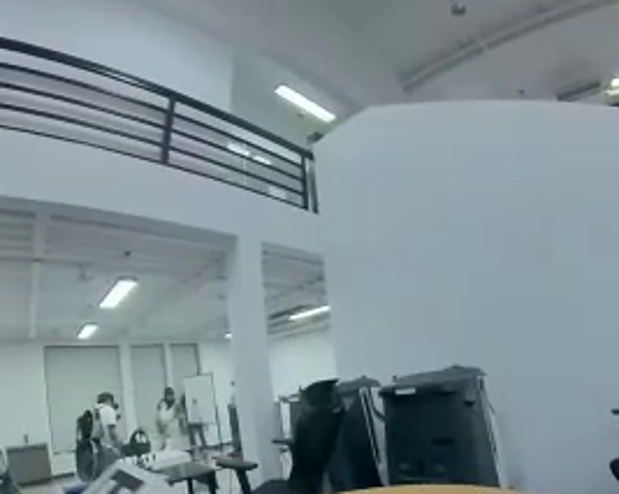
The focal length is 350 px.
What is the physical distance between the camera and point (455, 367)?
1.839 metres

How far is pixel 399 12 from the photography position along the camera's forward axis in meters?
4.674

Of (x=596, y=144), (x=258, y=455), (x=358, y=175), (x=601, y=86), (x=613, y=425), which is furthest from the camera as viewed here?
(x=601, y=86)

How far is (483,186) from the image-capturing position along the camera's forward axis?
230.8 centimetres

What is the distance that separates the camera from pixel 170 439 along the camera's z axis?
187.34 inches

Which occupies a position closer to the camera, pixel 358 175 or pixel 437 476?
pixel 437 476

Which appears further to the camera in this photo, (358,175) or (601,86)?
(601,86)

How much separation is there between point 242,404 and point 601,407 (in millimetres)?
2429

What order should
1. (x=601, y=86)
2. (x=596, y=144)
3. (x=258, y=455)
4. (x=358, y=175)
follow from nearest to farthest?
(x=596, y=144) → (x=258, y=455) → (x=358, y=175) → (x=601, y=86)

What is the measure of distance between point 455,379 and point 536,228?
1.155m

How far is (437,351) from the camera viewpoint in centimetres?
223.9

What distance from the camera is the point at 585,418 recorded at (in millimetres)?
1440

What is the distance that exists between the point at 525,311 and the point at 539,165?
0.998 m

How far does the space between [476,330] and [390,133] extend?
184.2cm

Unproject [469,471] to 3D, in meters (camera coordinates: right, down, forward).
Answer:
(0.758, 1.089, 1.359)

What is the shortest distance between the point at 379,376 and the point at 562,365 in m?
1.361

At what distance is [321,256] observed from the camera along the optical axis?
330.3 cm

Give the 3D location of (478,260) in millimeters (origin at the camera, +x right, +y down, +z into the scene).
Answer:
(1120, 57, 2194)

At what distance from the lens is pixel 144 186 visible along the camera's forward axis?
2553 millimetres

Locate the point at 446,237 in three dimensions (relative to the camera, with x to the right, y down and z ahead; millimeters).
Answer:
(961, -94, 2416)

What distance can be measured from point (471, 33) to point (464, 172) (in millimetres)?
3788

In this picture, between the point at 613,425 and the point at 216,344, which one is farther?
the point at 216,344

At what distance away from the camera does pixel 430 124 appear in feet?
9.075
